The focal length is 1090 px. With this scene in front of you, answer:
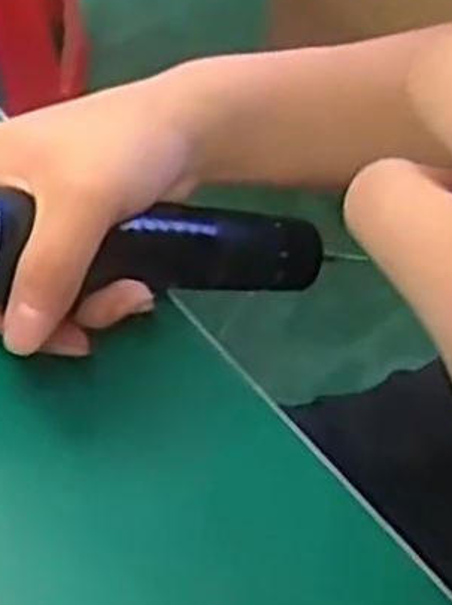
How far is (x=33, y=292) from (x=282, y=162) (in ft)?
0.415

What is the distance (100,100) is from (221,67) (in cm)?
5.2

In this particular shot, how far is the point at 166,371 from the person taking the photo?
0.437 meters

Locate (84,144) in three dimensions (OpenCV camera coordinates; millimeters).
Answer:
(-52, -58, 394)

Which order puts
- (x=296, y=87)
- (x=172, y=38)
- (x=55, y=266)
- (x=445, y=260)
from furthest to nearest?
(x=172, y=38)
(x=296, y=87)
(x=55, y=266)
(x=445, y=260)

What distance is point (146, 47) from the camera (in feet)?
4.447

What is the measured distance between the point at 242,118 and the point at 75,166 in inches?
3.04

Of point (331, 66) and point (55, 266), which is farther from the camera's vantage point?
point (331, 66)

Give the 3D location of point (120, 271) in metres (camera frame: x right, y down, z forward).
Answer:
(-0.042, -0.013, 0.432)

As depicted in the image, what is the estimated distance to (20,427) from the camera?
1.389 ft

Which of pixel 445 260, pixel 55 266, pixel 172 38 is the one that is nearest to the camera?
pixel 445 260

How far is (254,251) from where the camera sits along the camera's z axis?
0.461 m

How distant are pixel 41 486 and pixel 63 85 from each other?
93.0 centimetres

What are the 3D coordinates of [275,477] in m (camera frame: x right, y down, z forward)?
(0.019, 0.066, 0.413)

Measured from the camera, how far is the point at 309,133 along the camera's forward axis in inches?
17.59

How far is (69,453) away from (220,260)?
4.02 inches

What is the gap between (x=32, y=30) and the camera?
4.068 feet

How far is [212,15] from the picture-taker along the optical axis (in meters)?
1.350

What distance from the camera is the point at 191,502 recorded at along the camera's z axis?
411 mm

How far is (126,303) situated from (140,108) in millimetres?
75

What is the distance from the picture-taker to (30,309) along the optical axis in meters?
0.384

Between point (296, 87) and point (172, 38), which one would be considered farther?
point (172, 38)
